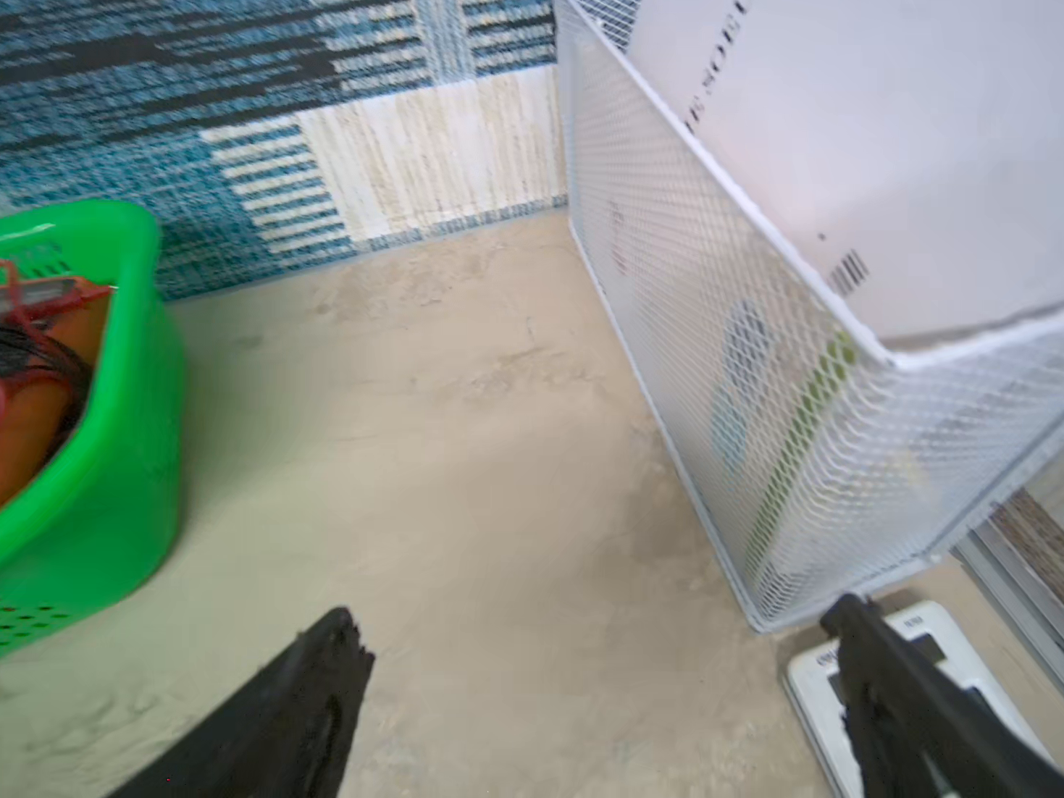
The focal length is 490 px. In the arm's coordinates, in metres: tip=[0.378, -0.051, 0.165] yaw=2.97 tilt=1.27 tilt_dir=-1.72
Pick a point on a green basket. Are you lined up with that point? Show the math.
Green basket: pixel (77, 539)
Spot straight below the gripper: (621, 774)
Offset right in the picture ≈ -0.233 m
Offset up in the picture ≈ 0.067 m
Picture right, in the arm's axes = (cos(yaw), sin(yaw)) = (cos(2.97), sin(2.97)) = (-0.985, 0.171)
Picture up, in the arm's axes = (-sin(yaw), cos(yaw)) = (-0.171, -0.985)
Move = offset right × picture right + offset up × picture up = -0.233 × (-0.985, 0.171) + 0.067 × (-0.171, -0.985) = (0.218, -0.106) m
New position = tip + move = (0.378, -0.051) + (0.218, -0.106) = (0.596, -0.157) m
Length of the move = √(0.218² + (-0.106)²) = 0.242 m
Lined up (within 0.02 m)? 0.242 ≥ 0.02, so no
